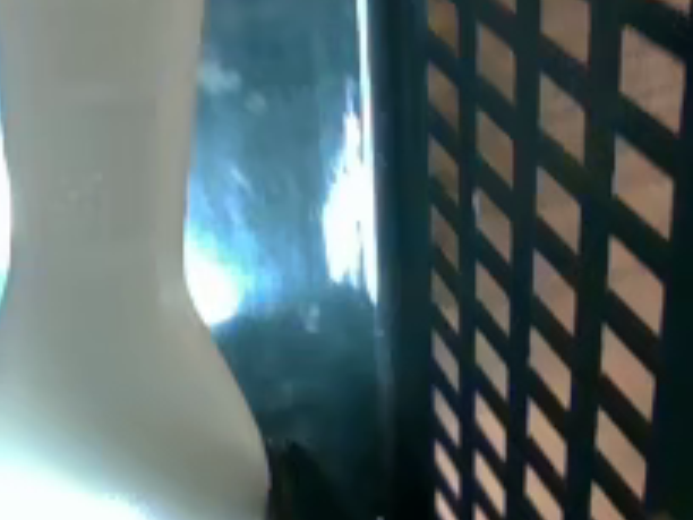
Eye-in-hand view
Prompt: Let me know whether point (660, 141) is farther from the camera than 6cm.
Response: yes

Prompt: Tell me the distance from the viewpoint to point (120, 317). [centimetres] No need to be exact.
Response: 9

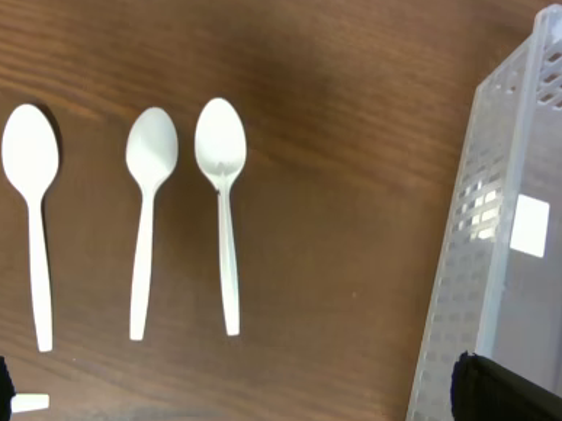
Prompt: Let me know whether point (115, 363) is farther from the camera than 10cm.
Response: yes

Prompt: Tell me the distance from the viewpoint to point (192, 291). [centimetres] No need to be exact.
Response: 32

